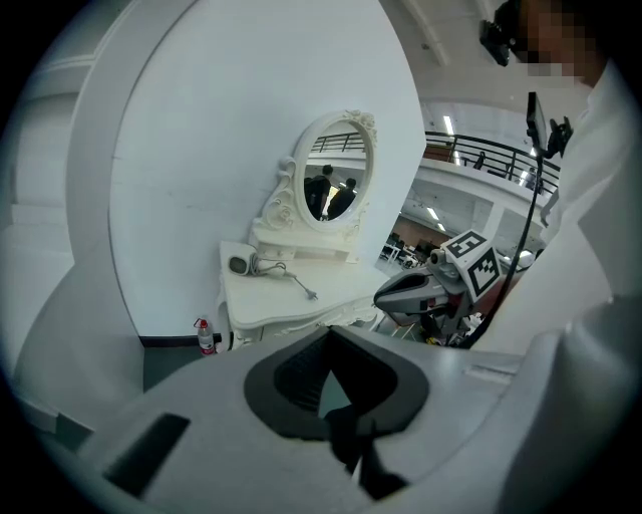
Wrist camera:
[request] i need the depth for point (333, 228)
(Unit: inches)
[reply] 37.2 inches.
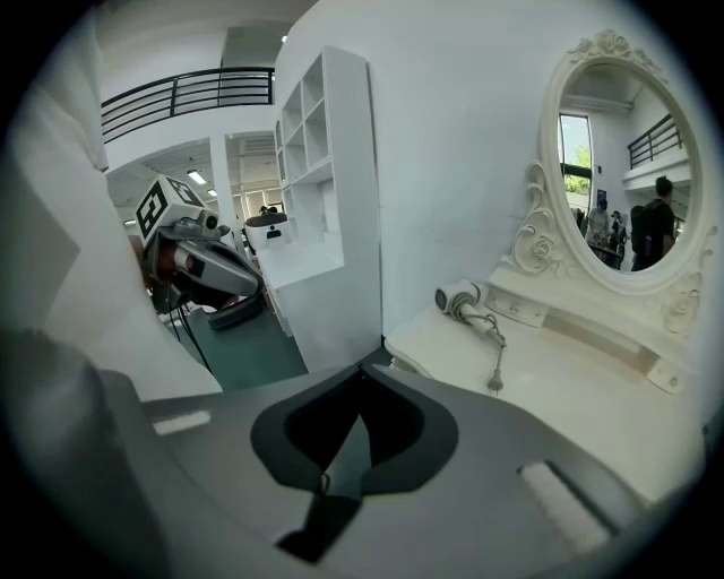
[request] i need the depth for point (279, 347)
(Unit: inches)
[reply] 55.2 inches.
